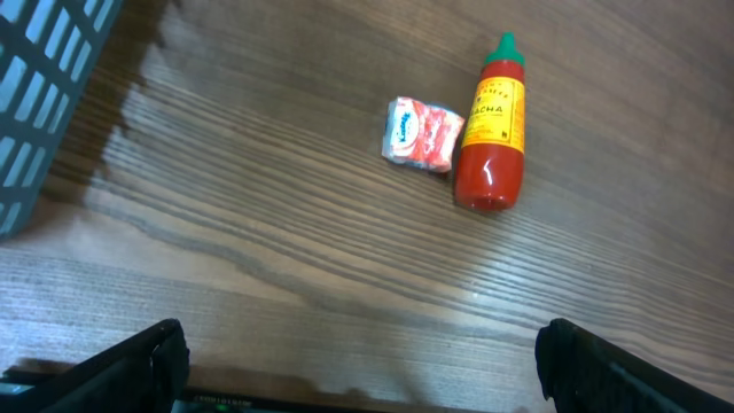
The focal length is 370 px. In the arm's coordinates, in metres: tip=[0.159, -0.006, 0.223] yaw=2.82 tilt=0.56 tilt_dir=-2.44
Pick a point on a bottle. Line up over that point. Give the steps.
Bottle: at (490, 165)
Going straight down, the gripper lands at: (279, 248)
Error right in the picture ~ 0.180 m
Error up in the picture ~ 0.075 m
Picture right, in the arm's axes = (cos(yaw), sin(yaw)) = (cos(2.82), sin(2.82)) = (-0.949, 0.316)
Picture up, in the arm's axes = (-sin(yaw), cos(yaw)) = (-0.316, -0.949)
Move = error right * picture right + error up * picture up = 0.180 * (-0.949, 0.316) + 0.075 * (-0.316, -0.949) = (-0.195, -0.014) m
New position = tip + move = (0.159, -0.006) + (-0.195, -0.014) = (-0.036, -0.020) m
Distance to move = sqrt((-0.195)**2 + (-0.014)**2) = 0.196 m
Lined up before the move (within 0.02 m)? 0.196 >= 0.02, so no
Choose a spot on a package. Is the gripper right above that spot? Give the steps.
Package: at (424, 126)
Going straight down, the gripper lands at: (279, 248)
Error right in the picture ~ 0.124 m
Error up in the picture ~ 0.109 m
Picture right, in the arm's axes = (cos(yaw), sin(yaw)) = (cos(2.82), sin(2.82)) = (-0.949, 0.316)
Picture up, in the arm's axes = (-sin(yaw), cos(yaw)) = (-0.316, -0.949)
Move = error right * picture right + error up * picture up = 0.124 * (-0.949, 0.316) + 0.109 * (-0.316, -0.949) = (-0.152, -0.064) m
New position = tip + move = (0.159, -0.006) + (-0.152, -0.064) = (0.007, -0.070) m
Distance to move = sqrt((-0.152)**2 + (-0.064)**2) = 0.165 m
Lined up (within 0.02 m)? 0.165 >= 0.02, so no
